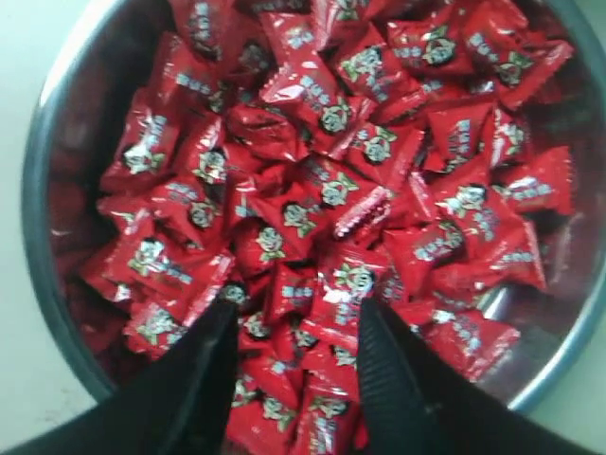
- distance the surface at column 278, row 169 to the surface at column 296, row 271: 4 cm
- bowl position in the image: column 38, row 190
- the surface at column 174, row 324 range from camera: 18 cm
